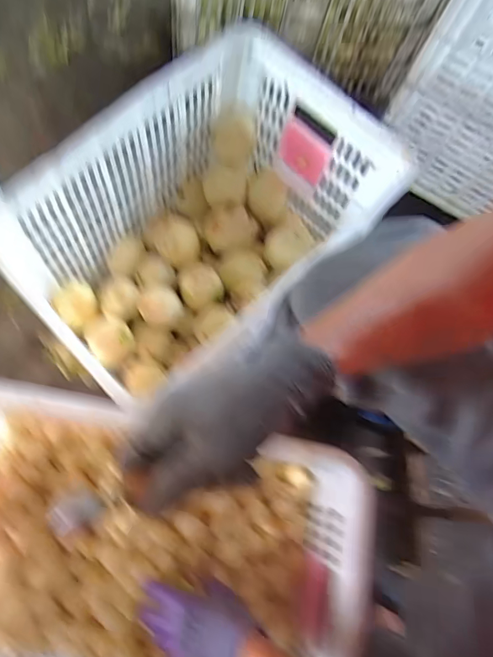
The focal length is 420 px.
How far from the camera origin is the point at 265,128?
786 mm

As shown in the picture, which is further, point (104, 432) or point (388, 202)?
point (388, 202)

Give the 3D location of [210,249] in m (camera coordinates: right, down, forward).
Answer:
(-0.077, -0.139, 0.773)

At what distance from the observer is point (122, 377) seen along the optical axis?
71.3cm

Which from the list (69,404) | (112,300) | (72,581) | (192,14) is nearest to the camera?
(69,404)

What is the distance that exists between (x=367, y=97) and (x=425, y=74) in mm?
287

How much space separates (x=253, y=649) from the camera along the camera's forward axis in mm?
374

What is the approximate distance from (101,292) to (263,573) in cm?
54.1

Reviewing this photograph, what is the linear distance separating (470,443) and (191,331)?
43.8 cm

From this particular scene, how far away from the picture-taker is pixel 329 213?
31.80 inches

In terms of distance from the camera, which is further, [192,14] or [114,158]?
[192,14]

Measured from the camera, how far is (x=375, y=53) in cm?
97.2

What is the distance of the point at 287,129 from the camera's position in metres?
0.740

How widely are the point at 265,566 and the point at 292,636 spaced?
0.301 feet

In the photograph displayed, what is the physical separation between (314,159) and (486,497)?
55.1 centimetres

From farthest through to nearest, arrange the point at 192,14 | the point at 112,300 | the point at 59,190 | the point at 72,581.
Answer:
the point at 192,14 > the point at 112,300 > the point at 59,190 > the point at 72,581

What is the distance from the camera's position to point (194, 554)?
540 mm

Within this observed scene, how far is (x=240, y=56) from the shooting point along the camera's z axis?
69.3cm

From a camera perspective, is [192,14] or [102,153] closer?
[102,153]

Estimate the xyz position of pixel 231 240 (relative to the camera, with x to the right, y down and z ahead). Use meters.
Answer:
(-0.039, -0.153, 0.772)

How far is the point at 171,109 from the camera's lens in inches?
25.94

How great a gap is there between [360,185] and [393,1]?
0.397 m

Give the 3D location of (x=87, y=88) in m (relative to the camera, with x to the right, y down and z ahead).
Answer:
(-0.407, -0.589, 1.021)
